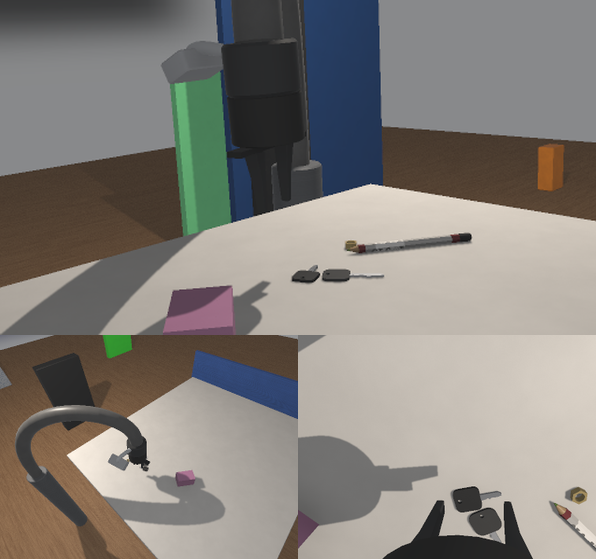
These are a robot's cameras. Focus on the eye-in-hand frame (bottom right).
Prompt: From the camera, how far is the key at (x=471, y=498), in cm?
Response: Looks like 22.8 cm.

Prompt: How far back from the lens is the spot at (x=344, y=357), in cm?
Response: Depth: 20.0 cm.

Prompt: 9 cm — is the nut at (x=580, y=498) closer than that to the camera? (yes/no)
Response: No.

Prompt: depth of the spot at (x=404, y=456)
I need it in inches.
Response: Maybe 8.8 in.

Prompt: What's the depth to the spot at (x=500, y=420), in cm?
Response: That's 20.1 cm.

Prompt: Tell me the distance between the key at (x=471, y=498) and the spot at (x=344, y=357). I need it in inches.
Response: About 5.8 in apart.

